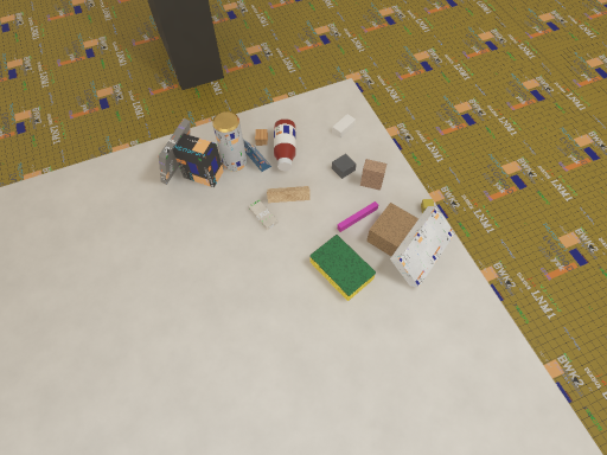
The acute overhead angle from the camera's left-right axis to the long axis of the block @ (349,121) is 48 degrees.
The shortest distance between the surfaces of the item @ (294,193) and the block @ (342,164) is 7 cm.
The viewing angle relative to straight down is 30 degrees.
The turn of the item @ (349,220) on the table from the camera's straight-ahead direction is 57 degrees.
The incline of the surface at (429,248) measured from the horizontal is 44 degrees.
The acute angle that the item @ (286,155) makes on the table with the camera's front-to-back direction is 0 degrees.
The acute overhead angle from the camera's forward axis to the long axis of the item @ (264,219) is 37 degrees.
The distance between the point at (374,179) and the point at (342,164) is 8 cm.
